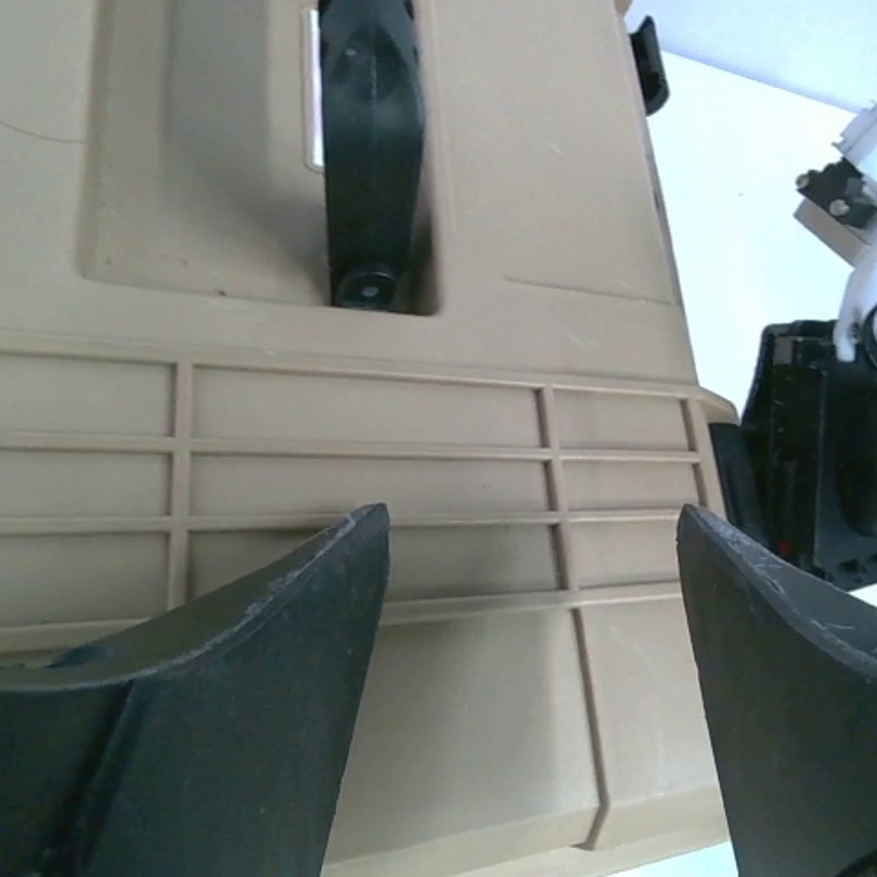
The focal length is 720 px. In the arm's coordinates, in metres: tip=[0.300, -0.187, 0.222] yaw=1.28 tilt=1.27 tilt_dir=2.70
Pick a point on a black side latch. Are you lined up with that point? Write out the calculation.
Black side latch: pixel (655, 64)
Where the gripper would land if it went straight down: (487, 547)
Offset right in the picture ≈ 0.116 m
Offset up in the picture ≈ 0.275 m
Picture right, in the arm's axes = (cos(yaw), sin(yaw)) = (cos(1.28), sin(1.28)) = (0.287, 0.958)
Picture up, in the arm's axes = (-sin(yaw), cos(yaw)) = (-0.958, 0.287)
Move = offset right × picture right + offset up × picture up = 0.116 × (0.287, 0.958) + 0.275 × (-0.958, 0.287) = (-0.230, 0.190) m
New position = tip + move = (0.300, -0.187) + (-0.230, 0.190) = (0.070, 0.003) m
Length of the move = √((-0.230)² + 0.190²) = 0.298 m
Lined up (within 0.02 m)? 0.298 ≥ 0.02, so no
